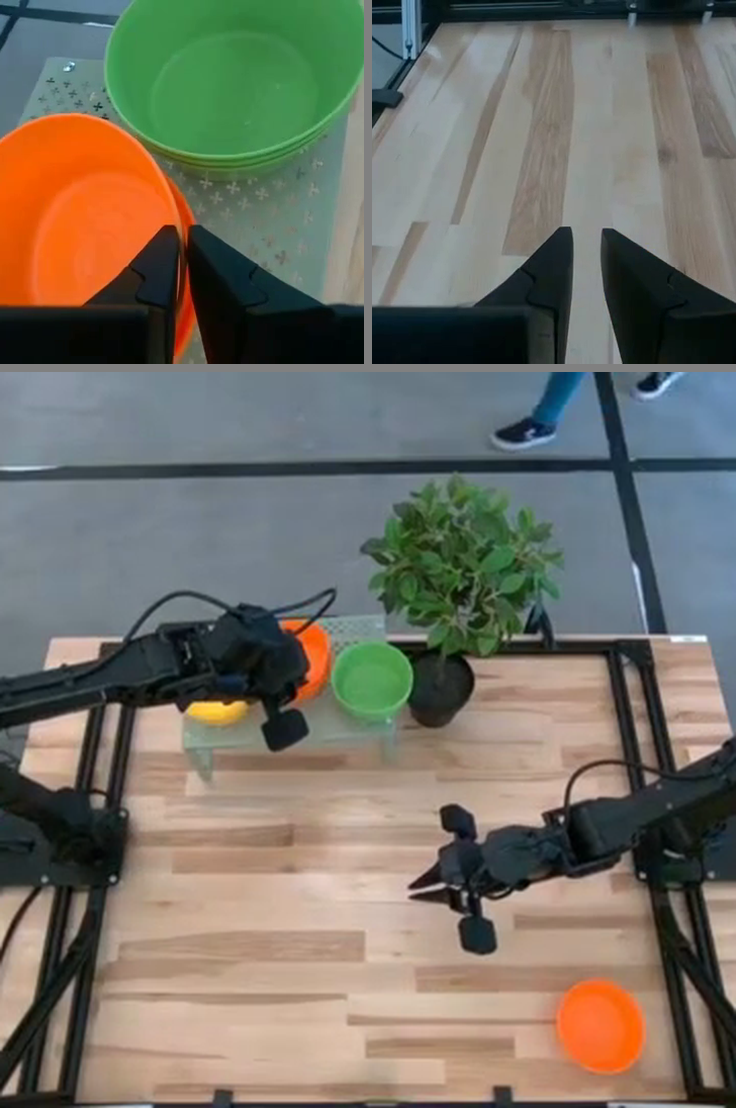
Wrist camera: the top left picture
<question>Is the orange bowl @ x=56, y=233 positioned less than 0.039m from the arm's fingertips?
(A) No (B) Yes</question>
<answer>A</answer>
